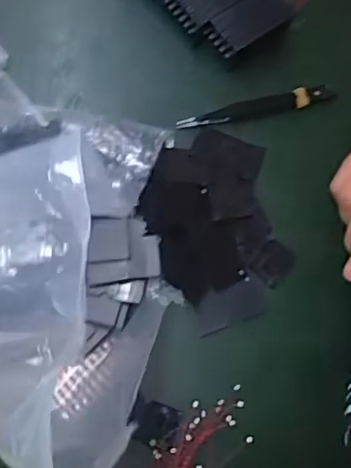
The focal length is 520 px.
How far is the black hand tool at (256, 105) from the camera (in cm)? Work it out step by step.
Edge pixels: (176, 129), (331, 89)
Actual size across the line of sight: about 11.8 cm
Apparent size = sqrt((331 - 176)^2 + (129 - 89)^2) = 160 px
Distance from the camera = focal length * actual size / apparent size = 520 * 11.8 / 160 = 38.4 cm
